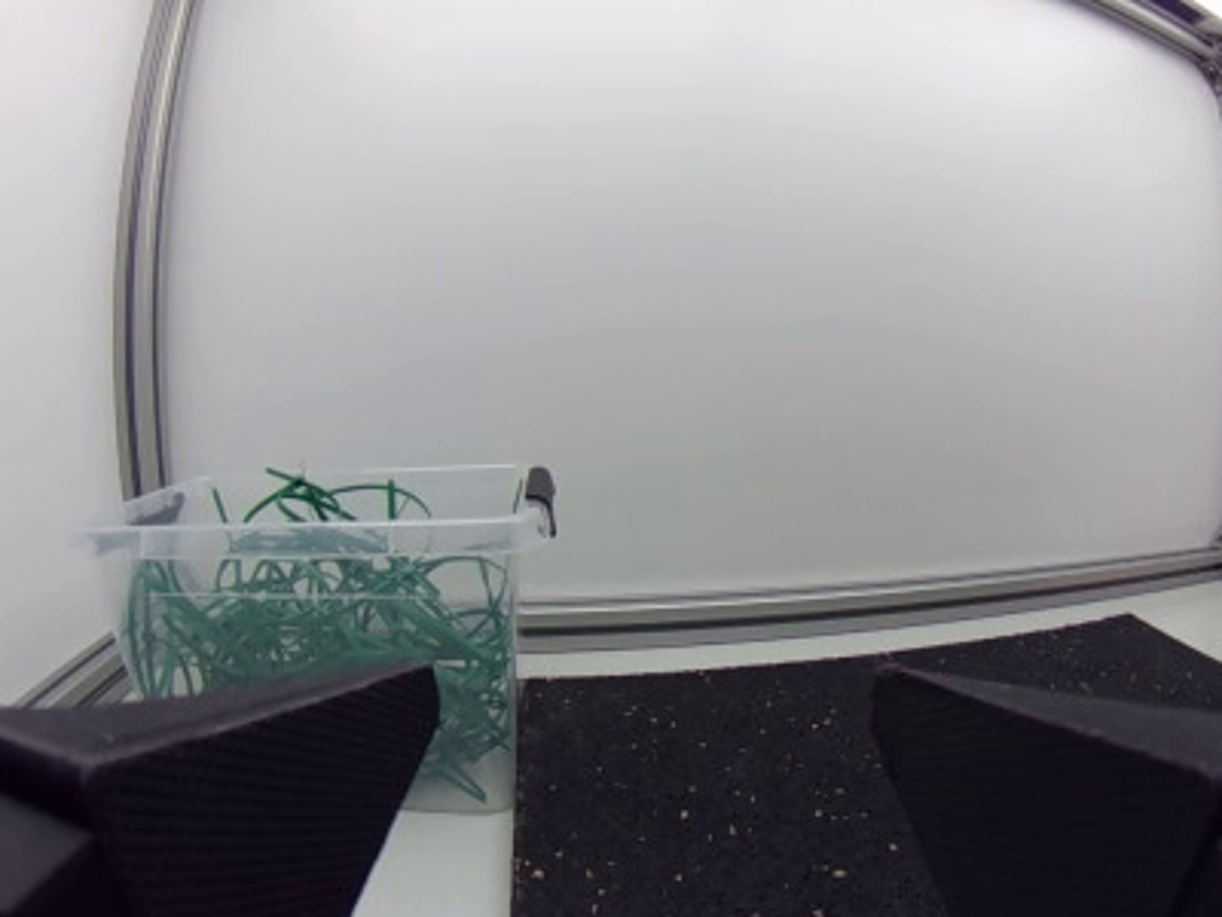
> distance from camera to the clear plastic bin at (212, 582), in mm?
299 mm
